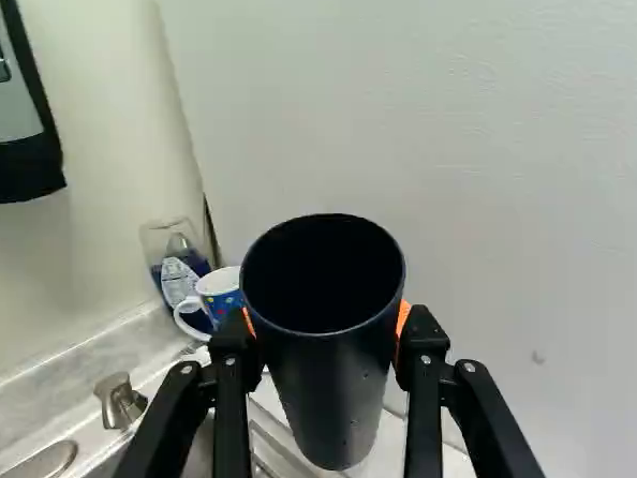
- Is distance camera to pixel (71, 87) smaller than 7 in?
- No
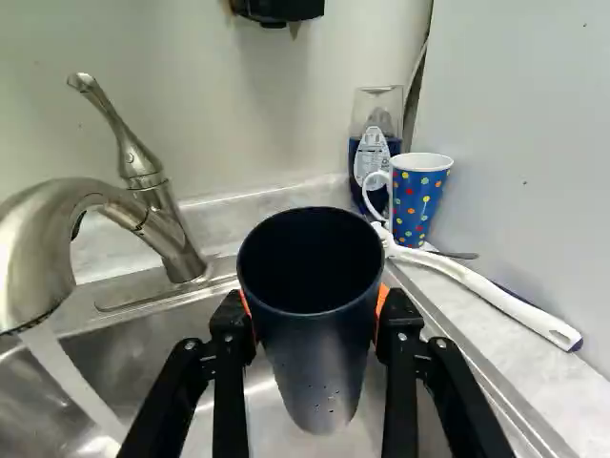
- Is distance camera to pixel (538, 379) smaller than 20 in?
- Yes
